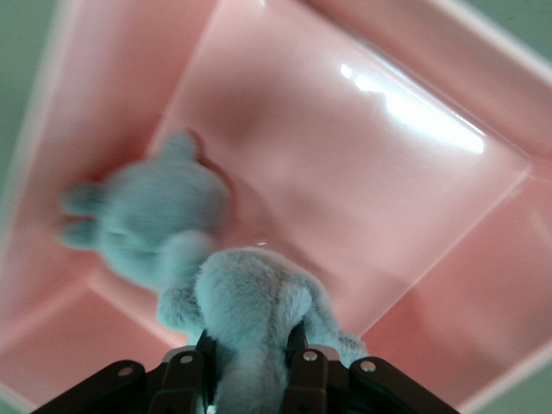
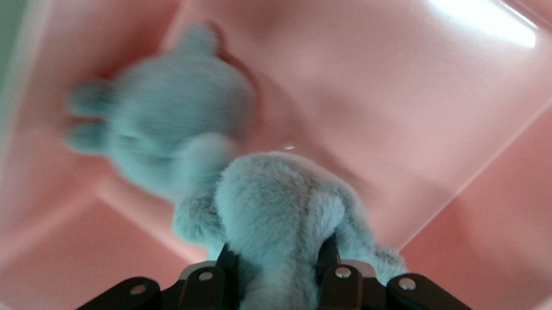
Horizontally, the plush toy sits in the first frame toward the left.
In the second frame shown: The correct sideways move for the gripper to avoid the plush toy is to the right.
